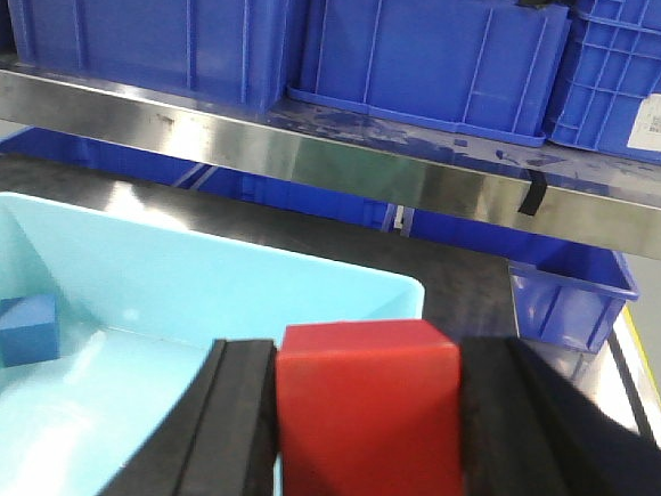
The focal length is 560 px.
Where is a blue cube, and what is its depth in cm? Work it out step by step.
Location: (27, 318)
Edges: (24, 298), (31, 363)
Span in the image = √((31 - 24)² + (363 - 298)²) = 65 px
Real span ≈ 4.7 cm
Depth = focal length × real span / span in the image = 560 × 4.7 / 65 = 40.5 cm
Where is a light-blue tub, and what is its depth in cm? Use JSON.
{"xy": [147, 293], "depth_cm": 43.4}
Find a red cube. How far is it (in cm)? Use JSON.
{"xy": [369, 413], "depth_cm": 9.9}
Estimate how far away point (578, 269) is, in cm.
134.5
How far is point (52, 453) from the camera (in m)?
0.35
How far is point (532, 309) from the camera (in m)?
1.16
